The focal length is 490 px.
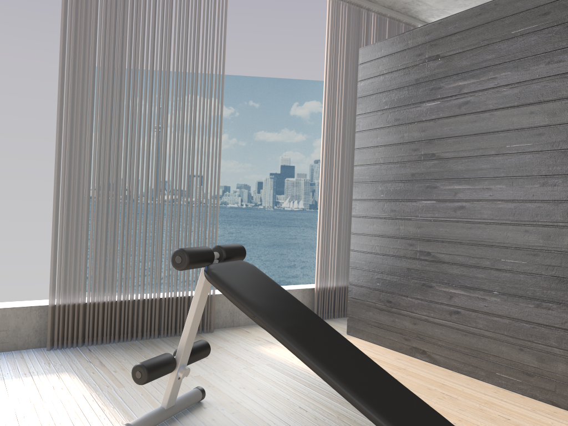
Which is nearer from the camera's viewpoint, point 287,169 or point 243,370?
point 243,370

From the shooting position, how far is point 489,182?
9.03ft

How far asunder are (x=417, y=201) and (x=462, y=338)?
0.88 m

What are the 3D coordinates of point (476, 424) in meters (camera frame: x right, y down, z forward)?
(0.85, 0.93, 2.16)

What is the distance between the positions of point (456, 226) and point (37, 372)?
246 cm

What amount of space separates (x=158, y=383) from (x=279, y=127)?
1224 inches

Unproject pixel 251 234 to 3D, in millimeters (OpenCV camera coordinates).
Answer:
(-2162, 1423, 32773)

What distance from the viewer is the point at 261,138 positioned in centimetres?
3278

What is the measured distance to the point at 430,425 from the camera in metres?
1.64

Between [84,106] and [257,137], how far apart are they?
3004 cm

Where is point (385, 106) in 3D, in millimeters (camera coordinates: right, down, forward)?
(708, -742, 3438)

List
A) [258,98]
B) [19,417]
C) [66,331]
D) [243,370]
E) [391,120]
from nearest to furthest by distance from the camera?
[19,417] < [243,370] < [66,331] < [391,120] < [258,98]

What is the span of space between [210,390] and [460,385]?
1340 mm

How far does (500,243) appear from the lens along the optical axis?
2685 millimetres

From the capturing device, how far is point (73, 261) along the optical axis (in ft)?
9.92

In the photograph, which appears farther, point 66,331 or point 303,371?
point 66,331

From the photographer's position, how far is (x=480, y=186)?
2.80 meters

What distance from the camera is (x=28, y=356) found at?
2.84 meters

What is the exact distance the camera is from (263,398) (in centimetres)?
236

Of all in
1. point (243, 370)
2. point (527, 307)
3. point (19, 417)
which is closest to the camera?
point (19, 417)

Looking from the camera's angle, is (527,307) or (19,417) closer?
(19,417)

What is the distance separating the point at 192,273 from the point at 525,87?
237 cm

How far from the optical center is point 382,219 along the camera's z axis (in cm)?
342
